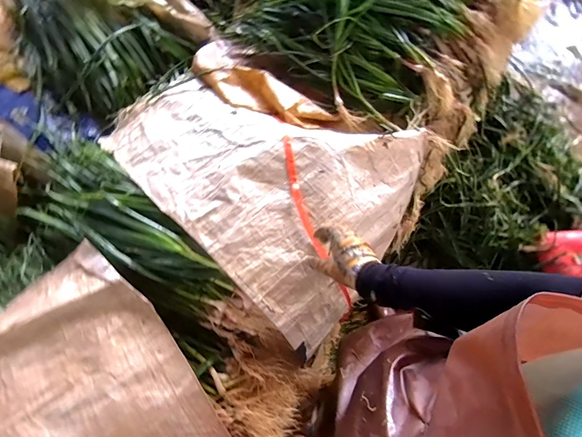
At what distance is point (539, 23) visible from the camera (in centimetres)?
219.8

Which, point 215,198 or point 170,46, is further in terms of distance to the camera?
point 170,46

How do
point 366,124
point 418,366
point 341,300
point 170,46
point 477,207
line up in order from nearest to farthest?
point 418,366 → point 341,300 → point 366,124 → point 170,46 → point 477,207

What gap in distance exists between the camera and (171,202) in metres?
0.64

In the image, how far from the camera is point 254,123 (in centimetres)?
73.6

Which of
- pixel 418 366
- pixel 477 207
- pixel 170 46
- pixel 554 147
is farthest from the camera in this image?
pixel 554 147

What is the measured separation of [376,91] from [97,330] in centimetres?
78.1

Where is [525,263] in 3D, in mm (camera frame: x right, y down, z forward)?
(910, 175, 1322)

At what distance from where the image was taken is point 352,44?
2.853ft

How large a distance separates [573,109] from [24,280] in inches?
94.59

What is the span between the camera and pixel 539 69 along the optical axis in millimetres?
2043

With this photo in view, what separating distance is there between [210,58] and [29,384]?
0.82 m

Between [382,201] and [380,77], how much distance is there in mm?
339

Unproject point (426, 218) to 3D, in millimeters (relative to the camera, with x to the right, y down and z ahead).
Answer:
(537, 1, 1344)

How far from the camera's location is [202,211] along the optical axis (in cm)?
63.5

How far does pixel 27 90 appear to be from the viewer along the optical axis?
35.96 inches

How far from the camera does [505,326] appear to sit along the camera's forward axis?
0.660ft

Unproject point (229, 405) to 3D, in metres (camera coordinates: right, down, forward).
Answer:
(-0.106, 0.320, 0.582)

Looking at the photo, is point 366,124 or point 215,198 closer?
point 215,198

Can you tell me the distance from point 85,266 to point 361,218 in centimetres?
53.2

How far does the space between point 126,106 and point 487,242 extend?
1355 millimetres

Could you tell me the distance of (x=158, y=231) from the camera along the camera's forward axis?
2.059 ft
